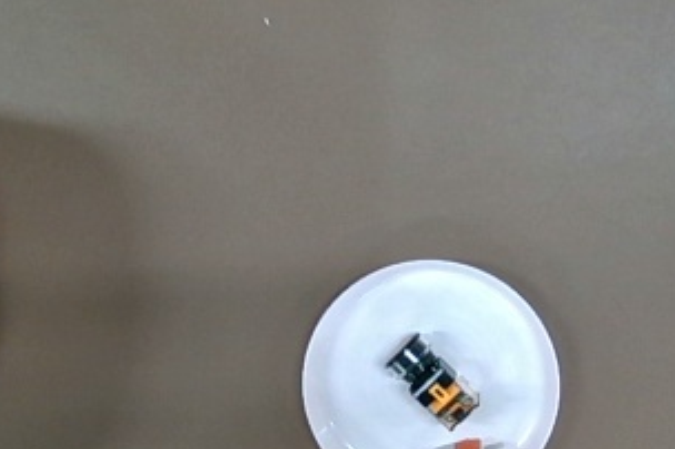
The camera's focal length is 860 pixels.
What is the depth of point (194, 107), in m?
0.613
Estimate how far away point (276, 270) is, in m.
0.630
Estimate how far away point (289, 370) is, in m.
0.642
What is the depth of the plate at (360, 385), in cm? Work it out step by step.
True span ≈ 18.6 cm
Opposite edges: (303, 386), (560, 386)
Span in pixels = 560 - 303 = 257 px
Distance = focal length · true span / span in pixels = 860 · 18.6 / 257 = 62.2 cm
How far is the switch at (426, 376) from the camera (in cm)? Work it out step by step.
True span ≈ 6.6 cm
Opposite edges: (402, 348), (463, 418)
Span in pixels = √((463 - 402)² + (418 - 348)²) = 93 px
Distance = focal length · true span / span in pixels = 860 · 6.6 / 93 = 61.0 cm
